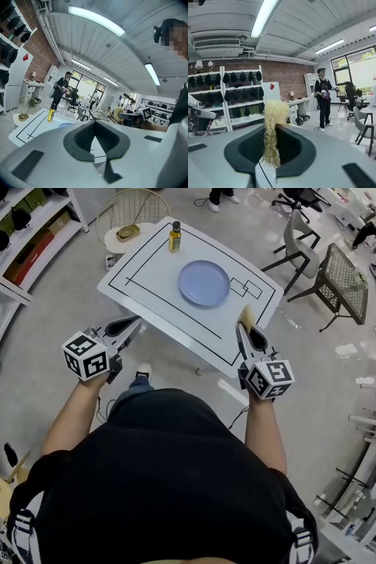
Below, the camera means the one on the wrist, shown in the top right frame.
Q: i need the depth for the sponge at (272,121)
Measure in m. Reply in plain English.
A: 0.10 metres or so.
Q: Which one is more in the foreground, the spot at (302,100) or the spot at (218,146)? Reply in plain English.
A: Closer: the spot at (218,146)
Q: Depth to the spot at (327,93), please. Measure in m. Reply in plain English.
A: Roughly 1.66 metres from the viewpoint.
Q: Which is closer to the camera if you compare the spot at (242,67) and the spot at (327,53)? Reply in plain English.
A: The spot at (242,67) is the nearer one.
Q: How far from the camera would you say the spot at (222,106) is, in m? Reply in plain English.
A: Roughly 1.32 metres.
